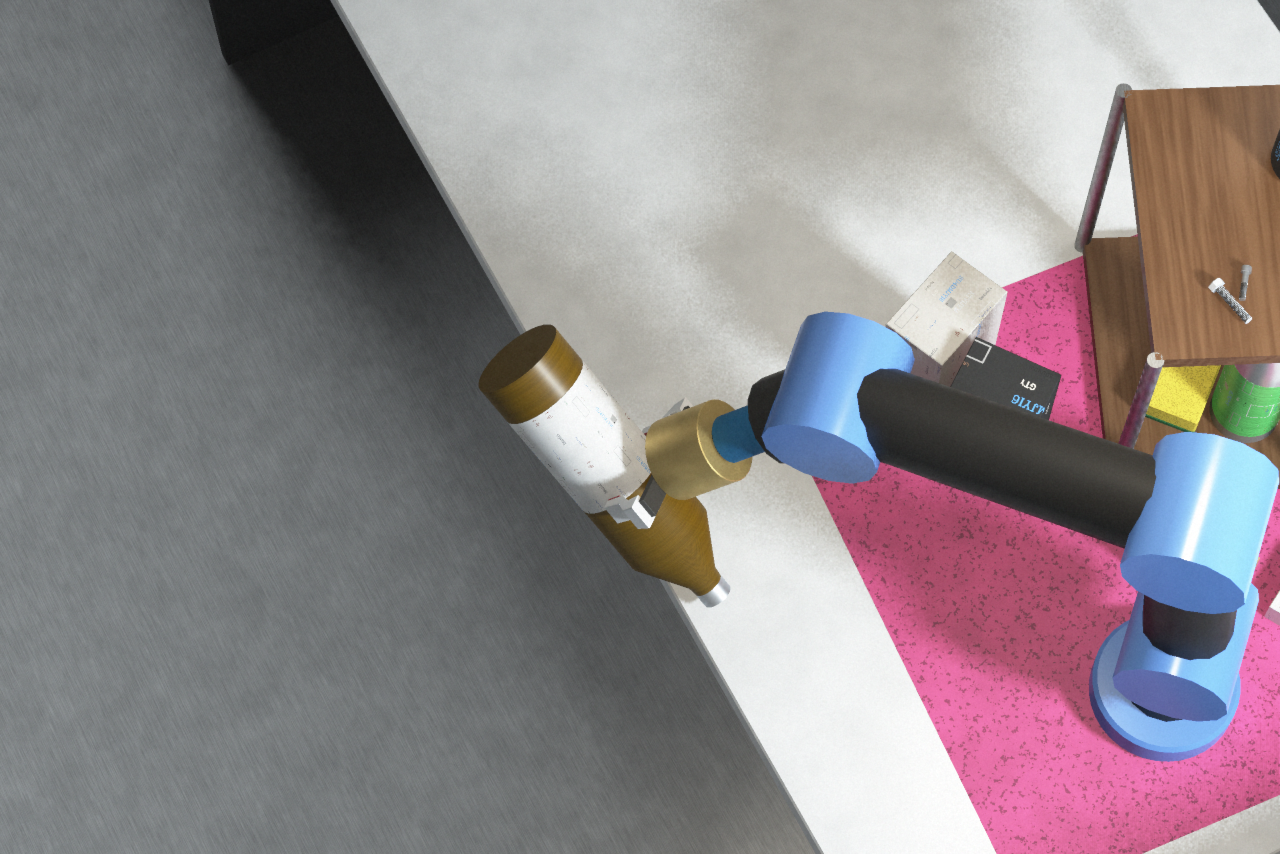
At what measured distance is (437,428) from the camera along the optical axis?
13.127ft

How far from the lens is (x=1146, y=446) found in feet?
9.825

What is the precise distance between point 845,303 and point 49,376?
4.459ft

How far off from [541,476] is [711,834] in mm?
515

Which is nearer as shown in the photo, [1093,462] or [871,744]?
[1093,462]

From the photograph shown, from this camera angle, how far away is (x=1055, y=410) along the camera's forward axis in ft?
9.934

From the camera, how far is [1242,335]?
271.9 centimetres

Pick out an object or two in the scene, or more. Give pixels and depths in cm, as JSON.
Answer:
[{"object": "bolt", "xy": [1229, 299], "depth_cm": 272.3}]

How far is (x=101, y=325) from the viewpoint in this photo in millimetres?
4062

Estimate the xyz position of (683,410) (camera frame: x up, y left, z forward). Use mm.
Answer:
(15, -39, 2814)

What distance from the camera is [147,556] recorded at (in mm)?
3933

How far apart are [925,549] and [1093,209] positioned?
368 mm

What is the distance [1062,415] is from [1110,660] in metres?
0.266

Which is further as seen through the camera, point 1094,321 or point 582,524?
point 582,524

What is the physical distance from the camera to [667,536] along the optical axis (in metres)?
2.857

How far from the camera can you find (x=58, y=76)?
4212mm

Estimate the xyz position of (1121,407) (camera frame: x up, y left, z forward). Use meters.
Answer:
(0.019, -0.463, 3.011)

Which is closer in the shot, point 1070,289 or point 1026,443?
point 1026,443
